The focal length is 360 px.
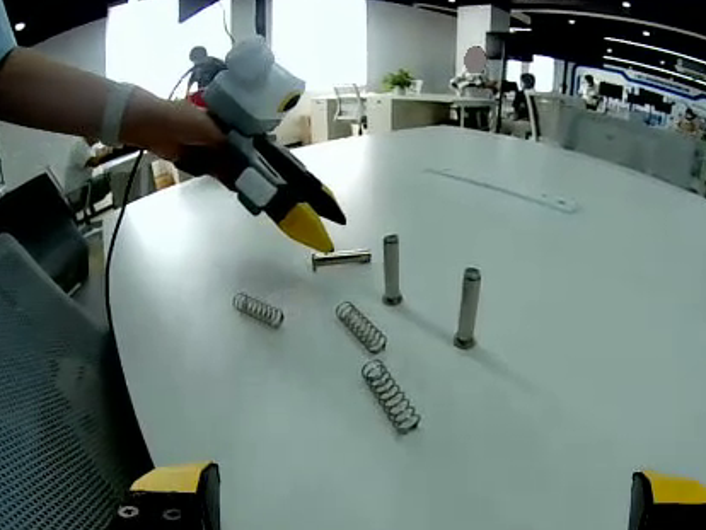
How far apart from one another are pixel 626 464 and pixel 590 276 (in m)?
0.22

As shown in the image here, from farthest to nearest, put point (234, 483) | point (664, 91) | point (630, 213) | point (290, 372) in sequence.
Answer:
point (664, 91)
point (630, 213)
point (290, 372)
point (234, 483)

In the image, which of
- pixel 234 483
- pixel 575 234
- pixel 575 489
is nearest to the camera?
pixel 575 489

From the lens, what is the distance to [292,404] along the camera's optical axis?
212mm

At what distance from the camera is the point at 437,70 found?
481.6cm

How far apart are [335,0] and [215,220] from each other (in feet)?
15.73

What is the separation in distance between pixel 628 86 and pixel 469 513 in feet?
20.99

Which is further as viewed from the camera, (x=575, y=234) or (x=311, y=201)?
(x=575, y=234)

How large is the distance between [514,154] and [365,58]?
438.6 centimetres

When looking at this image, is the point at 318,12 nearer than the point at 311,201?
No

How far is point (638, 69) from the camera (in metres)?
3.72

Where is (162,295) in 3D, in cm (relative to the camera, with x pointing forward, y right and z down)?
(34.3, -20.1, 2.7)

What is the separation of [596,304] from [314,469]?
0.895 ft

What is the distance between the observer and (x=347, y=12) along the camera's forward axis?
3991 mm

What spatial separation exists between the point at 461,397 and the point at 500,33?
12.066 feet

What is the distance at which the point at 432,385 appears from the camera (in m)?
0.22

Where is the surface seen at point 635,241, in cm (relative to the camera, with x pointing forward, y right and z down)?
(38.5, 38.0, -4.3)

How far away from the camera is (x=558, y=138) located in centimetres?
100.9

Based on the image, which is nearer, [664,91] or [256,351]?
[256,351]

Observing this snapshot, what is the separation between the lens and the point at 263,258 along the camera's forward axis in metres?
0.39

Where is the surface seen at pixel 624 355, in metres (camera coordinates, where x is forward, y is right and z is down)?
(0.212, 0.205, 0.066)

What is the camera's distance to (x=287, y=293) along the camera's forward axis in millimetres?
324

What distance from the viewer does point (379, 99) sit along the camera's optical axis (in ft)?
11.78
